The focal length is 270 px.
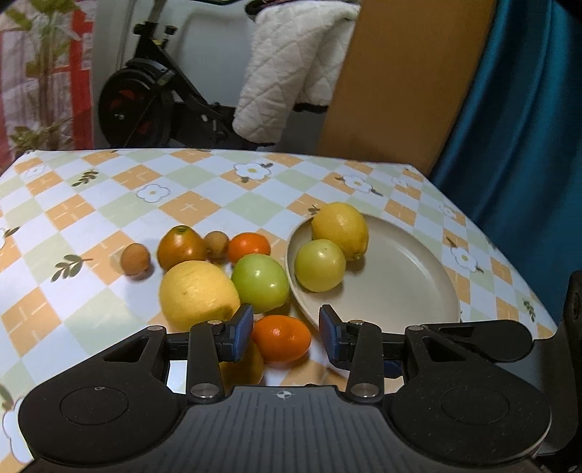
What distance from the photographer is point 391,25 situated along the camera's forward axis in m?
0.43

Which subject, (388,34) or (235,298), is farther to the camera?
(388,34)

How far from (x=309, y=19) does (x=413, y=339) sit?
2.668ft

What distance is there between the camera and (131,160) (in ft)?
1.17

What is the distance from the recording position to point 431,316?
9.84 inches

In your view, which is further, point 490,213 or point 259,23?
point 259,23

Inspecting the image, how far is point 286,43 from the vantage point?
0.60 metres

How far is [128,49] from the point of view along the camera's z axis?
37.85 inches

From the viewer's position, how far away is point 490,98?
0.44 m

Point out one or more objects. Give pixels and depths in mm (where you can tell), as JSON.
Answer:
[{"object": "big yellow fruit", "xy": [198, 293], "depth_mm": 164}, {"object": "lemon", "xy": [340, 229], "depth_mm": 258}, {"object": "exercise bike", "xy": [153, 98], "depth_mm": 903}, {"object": "yellow-green fruit", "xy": [320, 266], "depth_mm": 232}, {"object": "teal curtain", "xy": [527, 127]}, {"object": "beige plate", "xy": [407, 291], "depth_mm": 272}]

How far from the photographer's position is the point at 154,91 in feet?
2.89

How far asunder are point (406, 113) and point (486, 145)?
22.3cm

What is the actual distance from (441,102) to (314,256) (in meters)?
0.58

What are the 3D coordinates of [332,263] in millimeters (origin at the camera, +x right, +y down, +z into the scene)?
(41, 15, 232)

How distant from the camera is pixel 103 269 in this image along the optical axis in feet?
0.70

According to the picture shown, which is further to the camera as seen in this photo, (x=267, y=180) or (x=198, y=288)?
(x=267, y=180)

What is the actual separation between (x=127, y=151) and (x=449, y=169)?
2.363 feet

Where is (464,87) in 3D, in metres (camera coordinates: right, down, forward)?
(0.438, -0.387, 0.471)
